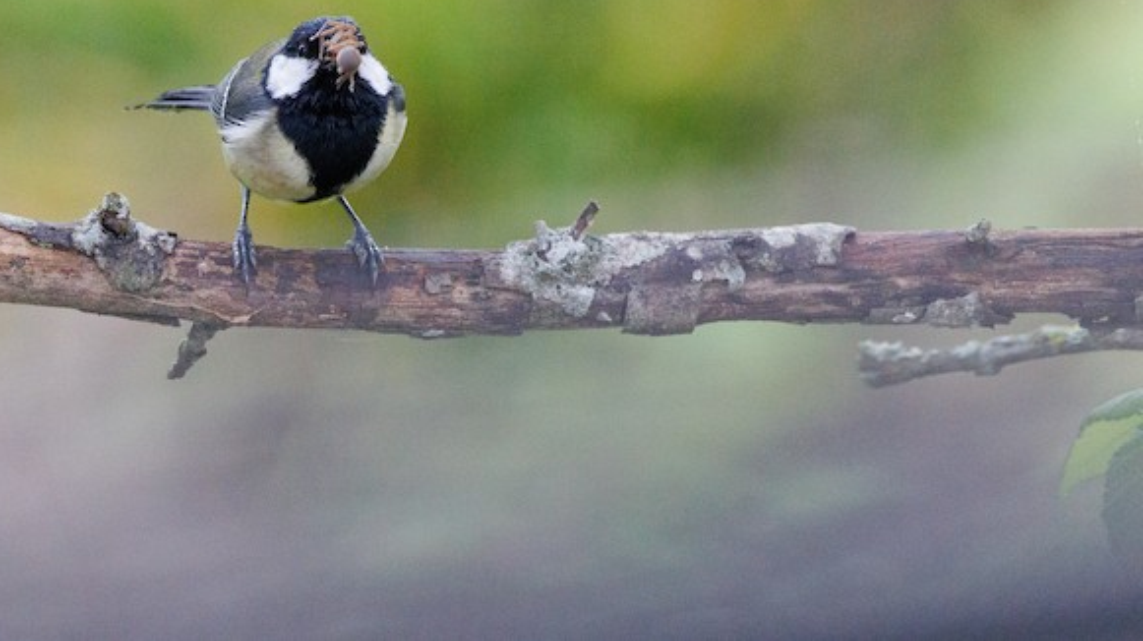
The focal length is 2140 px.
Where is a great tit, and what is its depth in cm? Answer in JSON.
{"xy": [303, 124], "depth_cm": 56.7}
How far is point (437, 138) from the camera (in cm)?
65.1
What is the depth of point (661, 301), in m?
0.470
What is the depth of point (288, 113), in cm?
56.7
